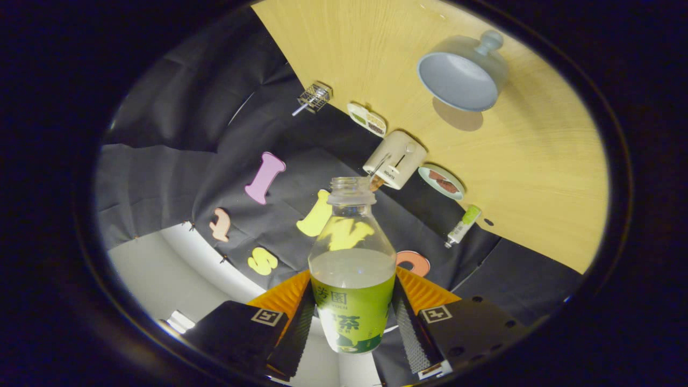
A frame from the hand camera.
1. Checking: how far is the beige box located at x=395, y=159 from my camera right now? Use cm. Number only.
46.4
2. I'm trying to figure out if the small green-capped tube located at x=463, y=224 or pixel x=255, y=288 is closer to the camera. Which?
small green-capped tube located at x=463, y=224
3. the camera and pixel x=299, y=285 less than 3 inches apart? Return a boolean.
false
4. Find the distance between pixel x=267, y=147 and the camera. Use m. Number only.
0.748
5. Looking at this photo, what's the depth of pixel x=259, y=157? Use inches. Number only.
29.7
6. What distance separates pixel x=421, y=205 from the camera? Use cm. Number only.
75.9
